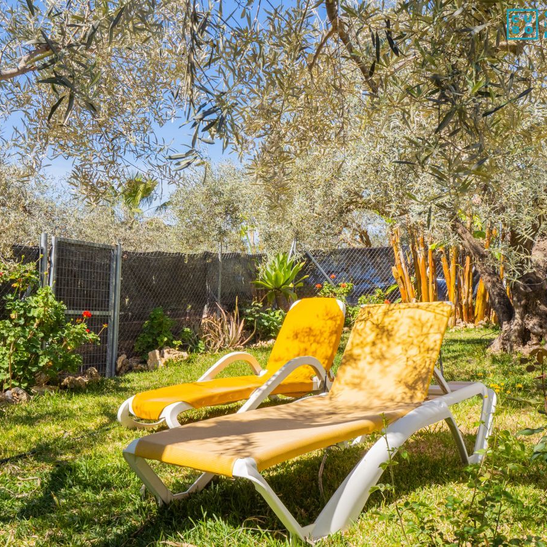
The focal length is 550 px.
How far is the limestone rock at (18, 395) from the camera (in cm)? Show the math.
Endpoints: (4, 398), (28, 393)
Physical span ≈ 26.6 cm
Apparent span = √((28 - 4)² + (398 - 393)²) = 25 px
Distance from the camera = focal length · physical span / apparent span = 550 · 26.6 / 25 = 585.2 cm
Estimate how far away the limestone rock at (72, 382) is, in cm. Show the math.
Endpoints: (60, 382), (88, 382)
Physical span ≈ 34.1 cm
Apparent span = 88 - 60 = 28 px
Distance from the camera = focal length · physical span / apparent span = 550 · 34.1 / 28 = 669.8 cm
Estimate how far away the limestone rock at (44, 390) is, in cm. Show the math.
Endpoints: (30, 391), (58, 388)
Physical span ≈ 32.6 cm
Apparent span = √((58 - 30)² + (391 - 388)²) = 28 px
Distance from the camera = focal length · physical span / apparent span = 550 · 32.6 / 28 = 640.4 cm
